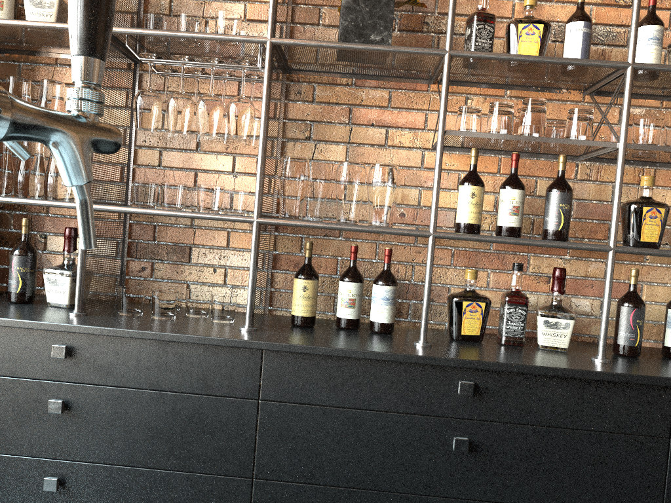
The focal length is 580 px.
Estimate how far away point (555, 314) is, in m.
1.92
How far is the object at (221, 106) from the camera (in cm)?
209.0
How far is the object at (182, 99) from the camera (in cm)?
192.9
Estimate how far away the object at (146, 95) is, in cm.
193.3
